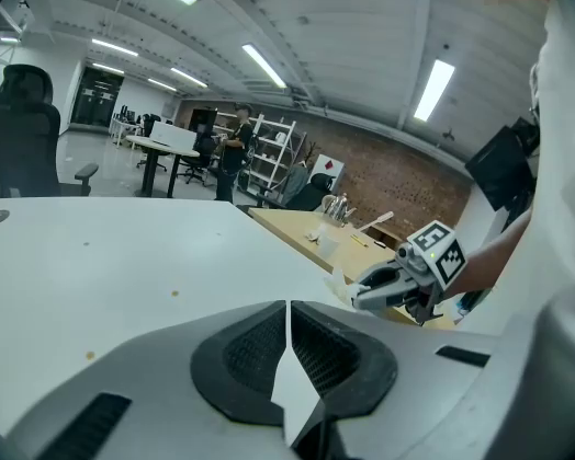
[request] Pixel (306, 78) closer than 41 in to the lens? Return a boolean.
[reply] false
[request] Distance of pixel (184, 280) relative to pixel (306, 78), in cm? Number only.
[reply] 379.7
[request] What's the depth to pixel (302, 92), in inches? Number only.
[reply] 121.4
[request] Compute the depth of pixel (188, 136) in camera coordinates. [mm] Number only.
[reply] 1577
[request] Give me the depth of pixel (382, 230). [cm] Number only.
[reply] 274.7
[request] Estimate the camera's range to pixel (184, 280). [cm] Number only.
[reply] 24.0
